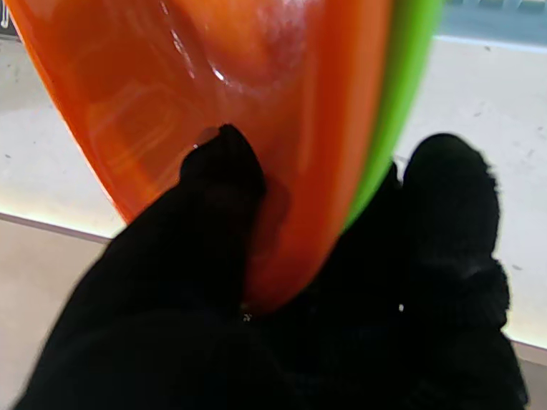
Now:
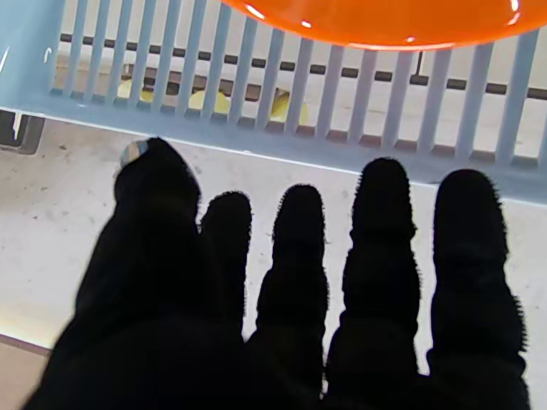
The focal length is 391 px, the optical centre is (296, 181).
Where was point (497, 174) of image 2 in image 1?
[543, 24]
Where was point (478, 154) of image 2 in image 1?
[527, 4]
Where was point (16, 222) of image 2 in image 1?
[42, 117]
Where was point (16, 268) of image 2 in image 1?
[50, 162]
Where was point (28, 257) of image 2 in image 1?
[59, 150]
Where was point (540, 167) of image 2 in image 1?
out of view
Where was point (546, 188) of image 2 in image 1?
out of view
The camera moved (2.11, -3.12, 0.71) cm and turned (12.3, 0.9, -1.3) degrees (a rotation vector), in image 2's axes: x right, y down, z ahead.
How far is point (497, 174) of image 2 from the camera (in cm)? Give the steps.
In image 1: (543, 24)
Lens distortion: small
Corrected for the turn = (543, 24) rotated by (-12.3, -0.9, 1.3) degrees = (523, 121)
Parallax in y = 121 - 174 = -53 px
Pixels from centre = 121 - 181 = -60 px
Depth = (focal length * move down - pixels from centre * move ahead) / parallax = (391 * (-3.12) - (-60) * 0.71) / (-53) = (-1219.92 - (-42.6)) / (-53) = -1177.32 / (-53) = 22.2 cm
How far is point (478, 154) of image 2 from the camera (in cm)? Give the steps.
In image 1: (527, 4)
Lens distortion: small
Corrected for the turn = (527, 4) rotated by (-12.3, -0.9, 1.3) degrees = (506, 103)
Parallax in y = 103 - 154 = -51 px
Pixels from centre = 103 - 181 = -78 px
Depth = (focal length * move down - pixels from centre * move ahead) / parallax = (391 * (-3.12) - (-78) * 0.71) / (-51) = (-1219.92 - (-55.38)) / (-51) = -1164.54 / (-51) = 22.8 cm
